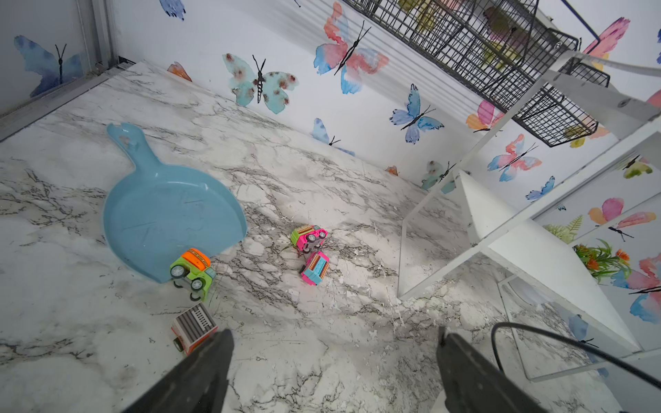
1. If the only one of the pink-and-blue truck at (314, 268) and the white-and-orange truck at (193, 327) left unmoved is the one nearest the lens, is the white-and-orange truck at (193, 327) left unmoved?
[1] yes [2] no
[1] yes
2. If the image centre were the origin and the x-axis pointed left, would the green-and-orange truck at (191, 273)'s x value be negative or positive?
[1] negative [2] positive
[2] positive
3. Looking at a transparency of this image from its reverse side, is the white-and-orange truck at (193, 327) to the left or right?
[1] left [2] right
[2] right
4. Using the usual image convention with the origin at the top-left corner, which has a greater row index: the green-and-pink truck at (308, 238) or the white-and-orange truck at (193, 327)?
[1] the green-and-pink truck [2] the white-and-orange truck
[2] the white-and-orange truck
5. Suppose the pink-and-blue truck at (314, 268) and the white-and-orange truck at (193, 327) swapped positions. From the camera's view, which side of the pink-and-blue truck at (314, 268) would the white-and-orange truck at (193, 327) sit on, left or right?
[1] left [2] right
[2] right
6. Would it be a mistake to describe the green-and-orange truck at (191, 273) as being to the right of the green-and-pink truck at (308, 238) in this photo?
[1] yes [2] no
[1] yes
